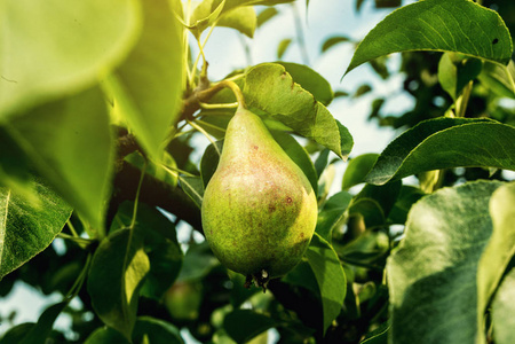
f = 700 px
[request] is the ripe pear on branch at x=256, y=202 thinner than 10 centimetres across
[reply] Yep
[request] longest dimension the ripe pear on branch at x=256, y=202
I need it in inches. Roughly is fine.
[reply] Roughly 4 inches.
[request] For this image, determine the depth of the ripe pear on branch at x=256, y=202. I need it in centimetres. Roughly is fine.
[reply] 34 centimetres from the camera.
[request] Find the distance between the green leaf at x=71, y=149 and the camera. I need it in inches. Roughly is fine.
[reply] It's 9 inches away.
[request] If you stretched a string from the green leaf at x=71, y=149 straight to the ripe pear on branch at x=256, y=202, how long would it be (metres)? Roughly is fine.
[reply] Estimated: 0.13 metres.
